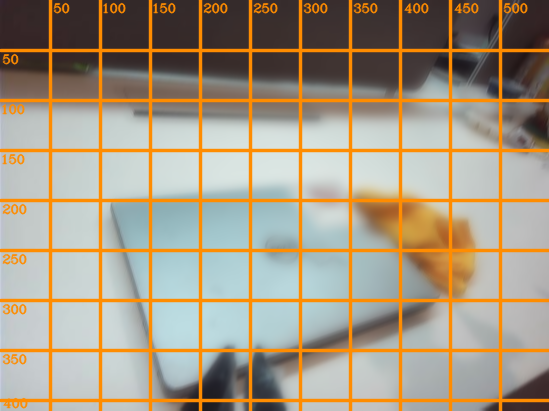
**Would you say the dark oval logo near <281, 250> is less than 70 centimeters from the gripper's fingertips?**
Yes.

